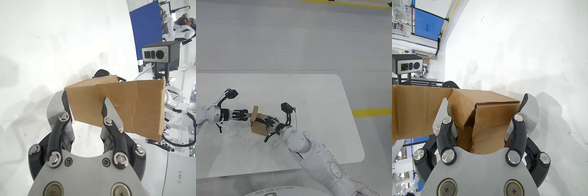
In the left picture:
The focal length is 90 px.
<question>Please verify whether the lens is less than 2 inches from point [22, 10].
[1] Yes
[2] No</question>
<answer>2</answer>
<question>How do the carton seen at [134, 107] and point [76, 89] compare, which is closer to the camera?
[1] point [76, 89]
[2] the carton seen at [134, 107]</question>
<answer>2</answer>
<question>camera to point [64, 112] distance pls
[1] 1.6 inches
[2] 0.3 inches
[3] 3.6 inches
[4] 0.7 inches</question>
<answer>3</answer>
